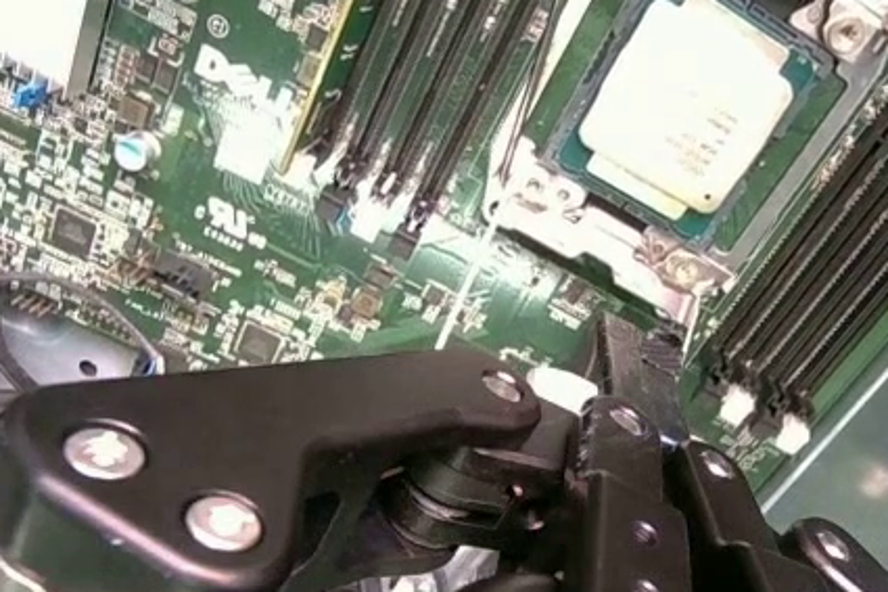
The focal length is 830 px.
[request] Depth to the cpu, please. [cm]
[reply] 20.2
[request] I'm curious how wide the cpu is. [cm]
[reply] 4.2
